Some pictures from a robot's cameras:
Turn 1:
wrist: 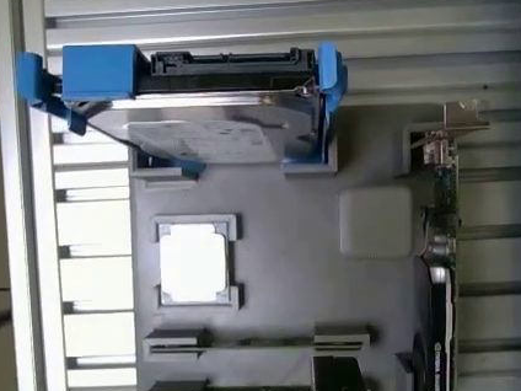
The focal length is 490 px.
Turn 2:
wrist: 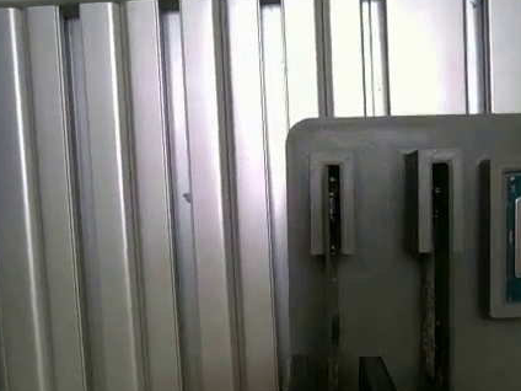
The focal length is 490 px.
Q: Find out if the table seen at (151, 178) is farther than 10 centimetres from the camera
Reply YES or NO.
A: YES
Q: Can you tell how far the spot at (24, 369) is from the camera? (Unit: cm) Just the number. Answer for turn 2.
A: 20.6
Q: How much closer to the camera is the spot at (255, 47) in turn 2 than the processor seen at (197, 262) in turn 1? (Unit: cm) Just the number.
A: 11.9
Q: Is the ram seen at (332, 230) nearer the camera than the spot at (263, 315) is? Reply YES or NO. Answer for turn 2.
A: YES
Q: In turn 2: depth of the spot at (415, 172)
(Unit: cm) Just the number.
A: 16.2
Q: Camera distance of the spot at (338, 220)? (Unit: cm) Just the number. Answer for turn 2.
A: 16.3
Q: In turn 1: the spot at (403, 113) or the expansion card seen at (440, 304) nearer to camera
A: expansion card seen at (440, 304)
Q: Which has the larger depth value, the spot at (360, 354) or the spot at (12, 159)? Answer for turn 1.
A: spot at (12, 159)
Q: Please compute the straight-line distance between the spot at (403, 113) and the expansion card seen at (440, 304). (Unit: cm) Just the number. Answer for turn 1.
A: 13.8
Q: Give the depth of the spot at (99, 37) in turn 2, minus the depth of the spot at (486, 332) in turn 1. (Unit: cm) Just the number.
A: -11.3
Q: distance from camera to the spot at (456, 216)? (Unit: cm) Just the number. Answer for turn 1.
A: 23.9
